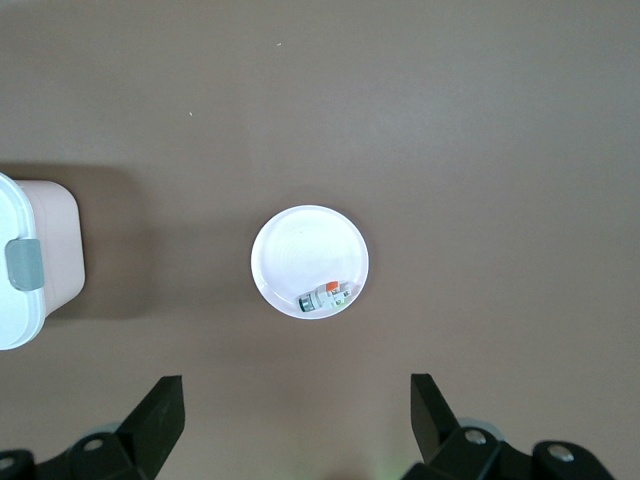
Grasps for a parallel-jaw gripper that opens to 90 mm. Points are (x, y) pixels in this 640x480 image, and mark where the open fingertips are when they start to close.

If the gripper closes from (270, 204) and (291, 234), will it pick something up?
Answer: Yes

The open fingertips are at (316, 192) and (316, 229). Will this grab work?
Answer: Yes

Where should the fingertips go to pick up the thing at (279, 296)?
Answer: [[344, 270], [372, 277]]

